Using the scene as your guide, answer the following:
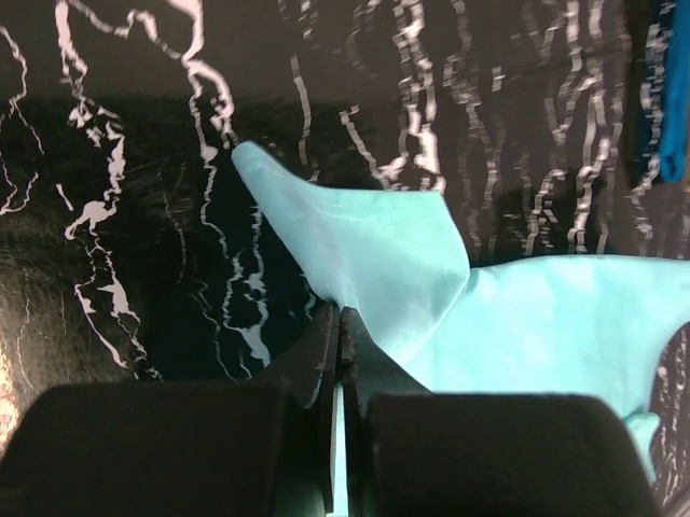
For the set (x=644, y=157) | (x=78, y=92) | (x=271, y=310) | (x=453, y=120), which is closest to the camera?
(x=78, y=92)

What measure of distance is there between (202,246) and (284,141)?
0.225 ft

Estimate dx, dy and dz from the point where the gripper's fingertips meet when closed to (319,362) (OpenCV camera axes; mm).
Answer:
(-4, 3, -57)

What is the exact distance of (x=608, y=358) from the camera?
0.400m

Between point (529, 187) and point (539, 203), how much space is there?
0.019 m

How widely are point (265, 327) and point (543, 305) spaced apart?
0.790 ft

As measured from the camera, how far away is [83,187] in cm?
17.6

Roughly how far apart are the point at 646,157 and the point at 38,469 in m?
0.536

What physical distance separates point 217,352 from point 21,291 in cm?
8.9

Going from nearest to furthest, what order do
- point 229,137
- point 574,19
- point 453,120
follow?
point 229,137 → point 453,120 → point 574,19

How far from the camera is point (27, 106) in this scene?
0.162 m

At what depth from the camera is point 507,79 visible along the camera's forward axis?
0.303m

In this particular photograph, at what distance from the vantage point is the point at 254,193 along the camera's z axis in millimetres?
203

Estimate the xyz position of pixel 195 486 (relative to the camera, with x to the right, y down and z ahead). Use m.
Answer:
(-0.011, 0.016, 0.029)

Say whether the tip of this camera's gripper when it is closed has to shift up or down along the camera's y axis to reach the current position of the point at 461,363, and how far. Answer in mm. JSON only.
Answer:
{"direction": "down", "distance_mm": 55}

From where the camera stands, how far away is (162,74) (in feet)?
0.608

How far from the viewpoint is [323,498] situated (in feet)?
0.254

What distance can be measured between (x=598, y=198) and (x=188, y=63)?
37.1cm

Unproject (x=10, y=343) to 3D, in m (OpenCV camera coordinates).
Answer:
(-0.138, 0.033, 0.170)

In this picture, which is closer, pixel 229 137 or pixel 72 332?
pixel 72 332

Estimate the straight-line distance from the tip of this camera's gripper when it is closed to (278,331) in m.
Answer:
0.094

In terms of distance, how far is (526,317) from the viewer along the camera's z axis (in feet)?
1.120

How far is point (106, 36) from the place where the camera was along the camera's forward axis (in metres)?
0.172

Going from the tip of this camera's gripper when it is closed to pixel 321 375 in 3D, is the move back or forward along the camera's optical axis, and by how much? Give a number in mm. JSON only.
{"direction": "back", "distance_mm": 64}

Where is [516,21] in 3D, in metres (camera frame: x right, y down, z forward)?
(0.123, -0.175, 0.300)

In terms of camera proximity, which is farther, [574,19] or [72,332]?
[574,19]

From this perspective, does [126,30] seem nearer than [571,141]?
Yes
